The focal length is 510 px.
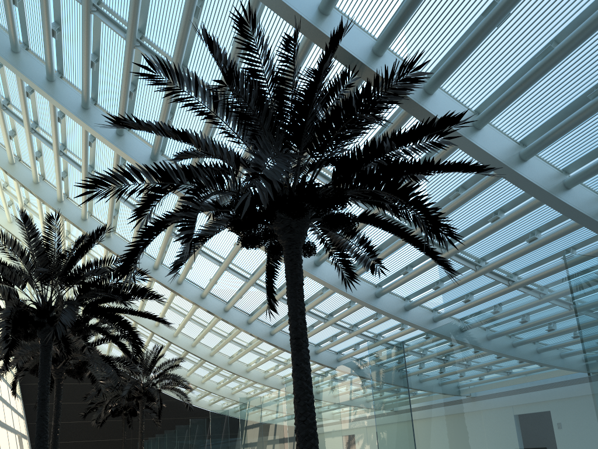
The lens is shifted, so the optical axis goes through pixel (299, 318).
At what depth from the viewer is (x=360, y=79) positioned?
26.2ft

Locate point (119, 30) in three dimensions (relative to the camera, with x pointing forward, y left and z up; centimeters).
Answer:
(959, 338, 543)

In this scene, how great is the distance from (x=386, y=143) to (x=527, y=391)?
12.0ft

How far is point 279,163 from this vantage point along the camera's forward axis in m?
5.14

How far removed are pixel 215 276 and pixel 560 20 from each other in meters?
11.8

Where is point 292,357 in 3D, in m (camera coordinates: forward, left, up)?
(6.41, 0.08, -0.48)

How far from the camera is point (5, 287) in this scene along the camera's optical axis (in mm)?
11017

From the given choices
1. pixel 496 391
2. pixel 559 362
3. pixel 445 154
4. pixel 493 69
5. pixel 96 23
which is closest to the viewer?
pixel 559 362

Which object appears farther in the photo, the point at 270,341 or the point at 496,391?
the point at 270,341

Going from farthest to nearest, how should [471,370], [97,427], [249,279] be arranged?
[97,427] → [249,279] → [471,370]

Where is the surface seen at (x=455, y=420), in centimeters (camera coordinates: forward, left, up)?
(542, -167, -108)

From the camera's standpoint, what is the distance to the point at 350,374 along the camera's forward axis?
25.0 ft

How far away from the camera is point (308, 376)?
20.7 feet

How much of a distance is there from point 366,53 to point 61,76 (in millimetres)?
8360

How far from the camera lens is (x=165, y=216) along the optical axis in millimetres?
7047

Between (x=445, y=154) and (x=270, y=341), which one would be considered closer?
(x=445, y=154)

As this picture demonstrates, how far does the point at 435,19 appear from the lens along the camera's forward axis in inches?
1285

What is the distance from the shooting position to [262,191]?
4.90m

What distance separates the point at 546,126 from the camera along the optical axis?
7954 mm

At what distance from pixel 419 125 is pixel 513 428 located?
12.5ft

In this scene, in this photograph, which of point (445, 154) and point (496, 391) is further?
point (445, 154)

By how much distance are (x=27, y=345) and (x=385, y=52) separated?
12.2m

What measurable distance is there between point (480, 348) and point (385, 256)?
7030 millimetres
